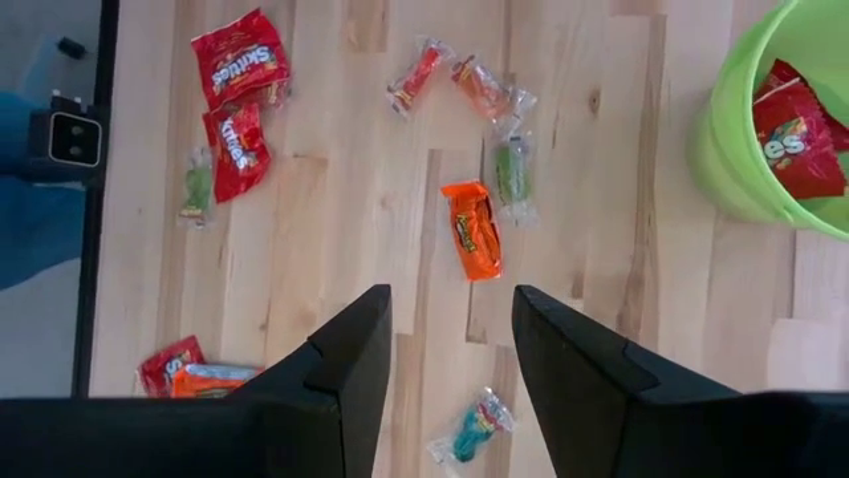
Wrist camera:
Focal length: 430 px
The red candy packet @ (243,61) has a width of 81 mm.
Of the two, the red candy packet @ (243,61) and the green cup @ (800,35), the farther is the red candy packet.
